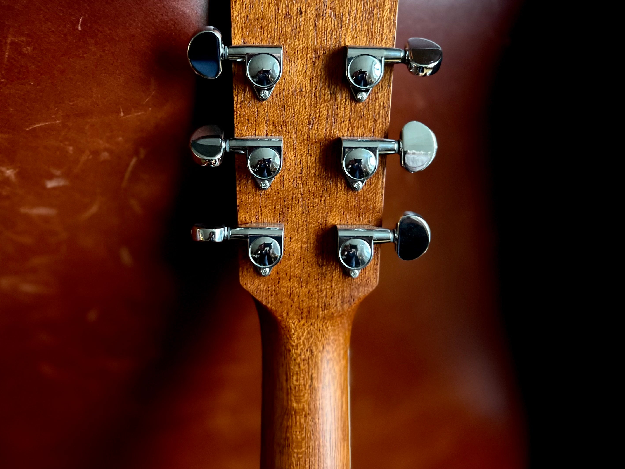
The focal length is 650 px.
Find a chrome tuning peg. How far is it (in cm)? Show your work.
Pixel: (378, 57)
Opposite edges: (345, 74), (440, 50)
Size in pixels = sqrt((440 - 345)^2 + (74 - 50)^2) = 98 px
Real size ≈ 4.4 cm
Distance = focal length * real size / size in pixels = 650 * 4.4 / 98 = 29.2 cm
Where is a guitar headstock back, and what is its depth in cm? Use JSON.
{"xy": [310, 129], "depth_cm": 30.4}
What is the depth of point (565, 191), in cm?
37.2
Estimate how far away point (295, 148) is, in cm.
30.5
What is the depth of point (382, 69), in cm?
29.1
